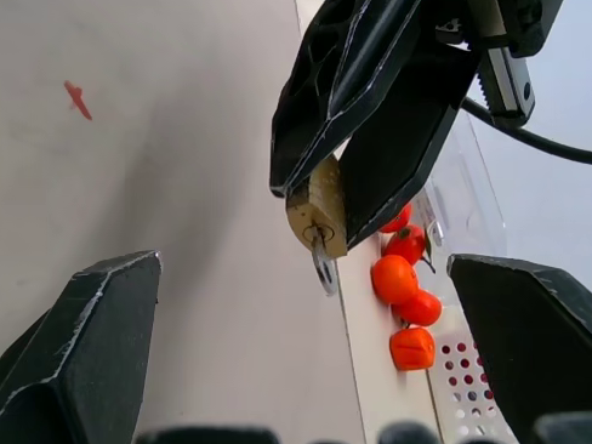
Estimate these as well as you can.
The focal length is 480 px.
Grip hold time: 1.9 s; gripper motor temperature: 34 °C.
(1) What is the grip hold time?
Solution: The grip hold time is 1.9 s.
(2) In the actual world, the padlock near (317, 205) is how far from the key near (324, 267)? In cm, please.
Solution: 2.3 cm
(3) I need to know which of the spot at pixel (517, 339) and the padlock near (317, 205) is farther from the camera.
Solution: the padlock near (317, 205)
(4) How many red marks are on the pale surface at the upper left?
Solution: Just one.
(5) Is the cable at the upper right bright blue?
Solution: No, the cable at the upper right is black.
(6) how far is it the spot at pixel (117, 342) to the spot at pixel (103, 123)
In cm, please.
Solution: 12.7 cm
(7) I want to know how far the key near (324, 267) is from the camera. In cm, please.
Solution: 12.2 cm
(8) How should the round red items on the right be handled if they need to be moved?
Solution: Grip them gently and avoid squeezing, since they look like produce that could bruise.
